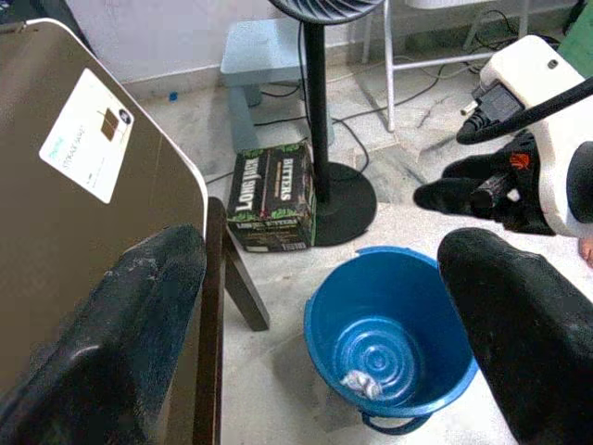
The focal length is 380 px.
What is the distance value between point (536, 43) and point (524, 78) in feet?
0.09

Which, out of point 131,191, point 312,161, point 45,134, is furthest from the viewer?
point 312,161

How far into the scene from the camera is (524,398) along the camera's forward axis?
0.07 meters

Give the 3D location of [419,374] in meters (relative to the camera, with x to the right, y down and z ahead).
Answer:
(0.240, 0.302, 0.755)

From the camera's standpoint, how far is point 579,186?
7.48 inches

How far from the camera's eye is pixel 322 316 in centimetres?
69.1

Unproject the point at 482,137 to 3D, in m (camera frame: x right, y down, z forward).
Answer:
(0.090, -0.042, 0.186)

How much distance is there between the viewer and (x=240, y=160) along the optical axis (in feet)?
3.16

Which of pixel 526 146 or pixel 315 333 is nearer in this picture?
pixel 526 146

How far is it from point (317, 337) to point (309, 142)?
69.9 cm

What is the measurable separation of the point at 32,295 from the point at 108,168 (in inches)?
4.13

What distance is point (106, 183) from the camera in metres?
0.25

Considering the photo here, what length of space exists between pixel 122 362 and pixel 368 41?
147.6cm

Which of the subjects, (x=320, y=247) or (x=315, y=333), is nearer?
(x=315, y=333)

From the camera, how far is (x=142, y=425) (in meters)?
0.07

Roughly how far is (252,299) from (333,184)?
0.44m

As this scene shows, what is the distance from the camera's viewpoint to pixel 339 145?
3.810 ft

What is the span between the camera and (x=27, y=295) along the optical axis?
0.18 m

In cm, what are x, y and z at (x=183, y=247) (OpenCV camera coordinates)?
(-2.7, 0.6, 8.9)

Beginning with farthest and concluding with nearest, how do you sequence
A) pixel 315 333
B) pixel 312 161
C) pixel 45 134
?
pixel 312 161 > pixel 315 333 > pixel 45 134

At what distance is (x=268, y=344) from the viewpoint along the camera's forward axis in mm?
840

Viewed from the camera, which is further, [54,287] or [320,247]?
[320,247]

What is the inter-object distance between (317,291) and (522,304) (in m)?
0.57
